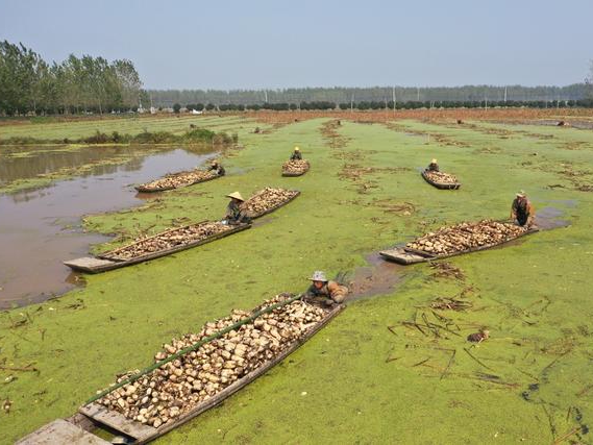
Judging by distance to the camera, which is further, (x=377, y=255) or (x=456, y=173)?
(x=456, y=173)

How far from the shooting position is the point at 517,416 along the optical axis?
6.16 meters

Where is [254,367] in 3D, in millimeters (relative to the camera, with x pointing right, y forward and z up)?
(-625, 7037, -2174)

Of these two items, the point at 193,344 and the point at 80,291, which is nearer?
the point at 193,344

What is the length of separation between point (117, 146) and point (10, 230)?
29.6 m

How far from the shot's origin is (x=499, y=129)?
47394 mm

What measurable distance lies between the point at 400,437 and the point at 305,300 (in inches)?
142

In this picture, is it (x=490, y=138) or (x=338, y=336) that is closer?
(x=338, y=336)

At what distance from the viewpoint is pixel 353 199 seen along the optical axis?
1837 cm

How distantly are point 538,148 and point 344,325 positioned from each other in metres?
29.2

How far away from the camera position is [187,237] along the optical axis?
13217 millimetres

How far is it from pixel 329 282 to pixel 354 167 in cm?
1712

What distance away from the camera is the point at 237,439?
599 cm

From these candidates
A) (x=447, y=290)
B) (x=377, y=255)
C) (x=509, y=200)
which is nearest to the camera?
(x=447, y=290)

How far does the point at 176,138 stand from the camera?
44.8 meters

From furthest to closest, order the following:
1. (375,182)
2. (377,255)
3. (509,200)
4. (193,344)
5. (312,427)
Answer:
(375,182)
(509,200)
(377,255)
(193,344)
(312,427)

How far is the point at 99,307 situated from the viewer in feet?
32.0

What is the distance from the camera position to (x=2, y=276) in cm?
1188

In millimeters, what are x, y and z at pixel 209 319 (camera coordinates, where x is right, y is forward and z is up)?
(-1669, 9073, -1872)

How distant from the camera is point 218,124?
208ft

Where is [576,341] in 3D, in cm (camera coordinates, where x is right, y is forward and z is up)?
(478, 789, -202)

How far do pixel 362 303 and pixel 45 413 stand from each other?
5809 millimetres

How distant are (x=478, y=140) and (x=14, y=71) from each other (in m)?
68.8
